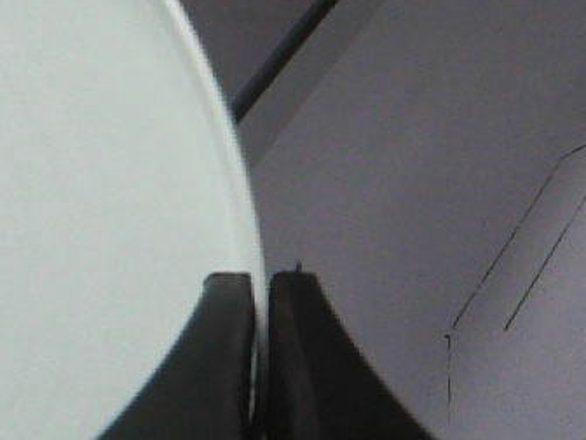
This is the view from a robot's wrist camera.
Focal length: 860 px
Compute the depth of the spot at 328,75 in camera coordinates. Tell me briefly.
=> The spot at 328,75 appears at a camera distance of 149.5 centimetres.
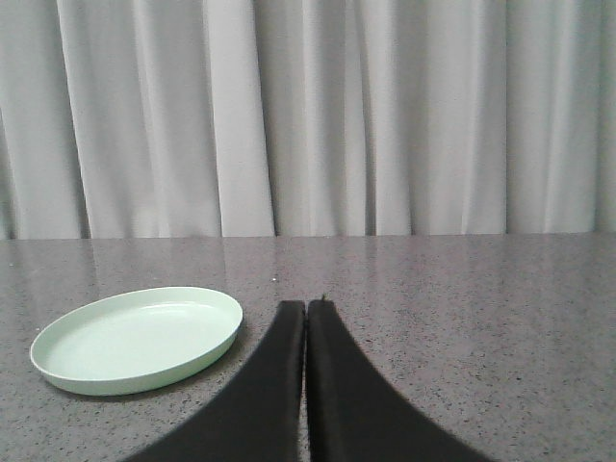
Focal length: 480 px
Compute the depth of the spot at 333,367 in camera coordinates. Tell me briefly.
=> The spot at 333,367 appears at a camera distance of 8.5 centimetres.
